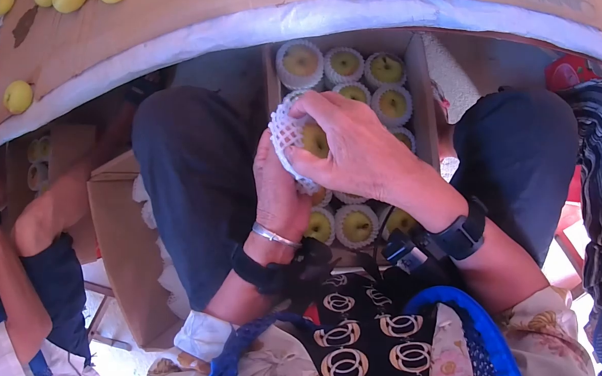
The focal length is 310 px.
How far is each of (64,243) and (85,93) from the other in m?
0.325

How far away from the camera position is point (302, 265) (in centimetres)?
32.0

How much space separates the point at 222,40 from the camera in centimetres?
35.6

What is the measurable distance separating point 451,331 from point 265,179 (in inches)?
8.26

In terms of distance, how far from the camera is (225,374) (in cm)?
18.6

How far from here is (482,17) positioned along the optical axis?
11.55 inches

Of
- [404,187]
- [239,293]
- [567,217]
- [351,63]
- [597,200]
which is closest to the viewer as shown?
[404,187]

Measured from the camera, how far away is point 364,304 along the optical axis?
1.034 feet

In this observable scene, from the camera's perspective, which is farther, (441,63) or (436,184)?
(441,63)

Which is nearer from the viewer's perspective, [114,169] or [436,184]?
[436,184]

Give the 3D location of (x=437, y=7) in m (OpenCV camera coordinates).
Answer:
(0.156, -0.223, 0.305)

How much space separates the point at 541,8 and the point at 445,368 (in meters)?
0.448

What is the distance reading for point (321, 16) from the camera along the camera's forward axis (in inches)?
13.10

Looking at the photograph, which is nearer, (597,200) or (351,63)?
(597,200)

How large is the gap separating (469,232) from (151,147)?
31.0cm

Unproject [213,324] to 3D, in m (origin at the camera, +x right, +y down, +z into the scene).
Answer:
(-0.087, 0.131, 0.277)

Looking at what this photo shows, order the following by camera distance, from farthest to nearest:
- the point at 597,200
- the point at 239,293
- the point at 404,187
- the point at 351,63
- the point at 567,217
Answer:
the point at 567,217, the point at 351,63, the point at 597,200, the point at 239,293, the point at 404,187

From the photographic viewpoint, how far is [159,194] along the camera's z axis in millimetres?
308

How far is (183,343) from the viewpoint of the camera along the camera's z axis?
0.277m

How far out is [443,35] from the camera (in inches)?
27.98

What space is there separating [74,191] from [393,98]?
2.179 feet

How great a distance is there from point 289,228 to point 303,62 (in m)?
0.344

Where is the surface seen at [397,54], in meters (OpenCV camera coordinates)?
(0.183, -0.267, 0.555)
